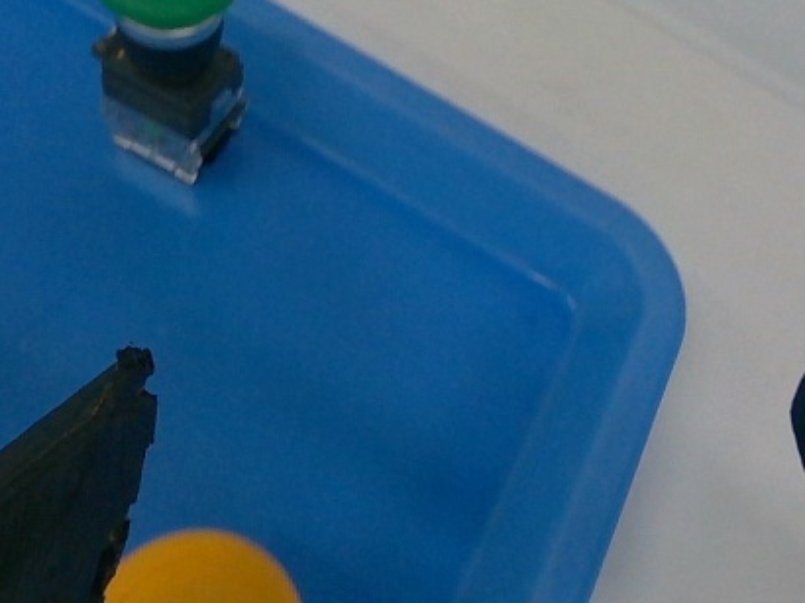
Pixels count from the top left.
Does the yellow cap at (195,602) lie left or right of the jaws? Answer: Left.
